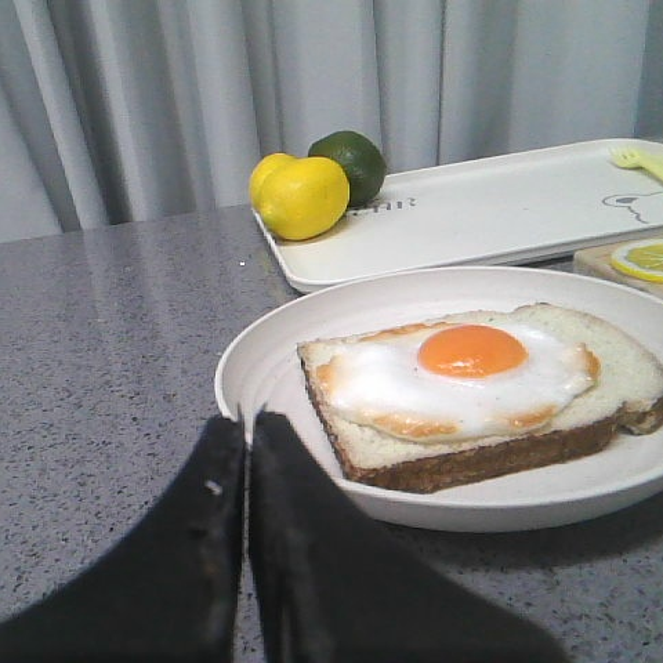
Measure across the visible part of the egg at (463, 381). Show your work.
True size ≈ 10.4 cm
Opposite edges: (321, 388), (597, 376)
Size in pixels = √((597 − 321)² + (388 − 376)²) = 276 px
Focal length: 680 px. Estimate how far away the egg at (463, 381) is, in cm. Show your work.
Depth = focal length × true size ÷ size in pixels = 680 × 10.4 ÷ 276 = 25.6 cm
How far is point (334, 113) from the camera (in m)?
0.694
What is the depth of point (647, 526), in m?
0.213
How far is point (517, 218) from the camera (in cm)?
52.0
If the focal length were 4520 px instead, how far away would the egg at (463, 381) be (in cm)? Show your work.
Depth = focal length × true size ÷ size in pixels = 4520 × 10.4 ÷ 276 = 170.3 cm
